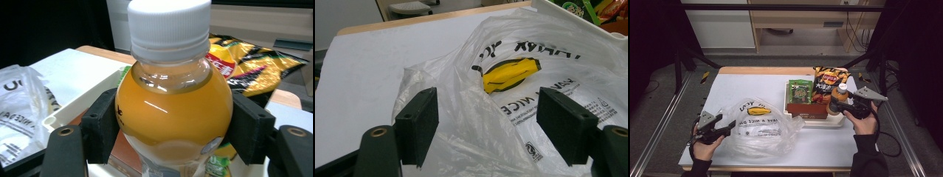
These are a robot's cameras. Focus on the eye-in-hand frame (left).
Q1. What depth would a depth sensor at the camera report for pixel (119, 148), in centimeters?
A1. About 22.6 cm.

Q2. So how far is the orange juice bottle at (173, 107) from pixel (119, 148), in centimeters?
A2. About 18.9 cm.

Q3. Range to the yellow-and-black chips bag at (250, 63), in centimeters?
A3. About 18.5 cm.

Q4. What's the depth to the orange juice bottle at (173, 107), in centimeters?
A4. About 6.4 cm.

Q5. Along the viewing direction, how far away is pixel (60, 26), in centimeters?
A5. About 132.8 cm.

Q6. In terms of depth, which comes first from the camera: pixel (232, 25) or pixel (112, 156)?
A6. Pixel (112, 156).

Q7. Kindly provide the distance between pixel (112, 156) and the yellow-and-black chips bag at (250, 63). I need it in centimeters.
A7. About 21.3 cm.

Q8. Distance from pixel (298, 76) to pixel (230, 53), in centimeters?
A8. About 167.3 cm.

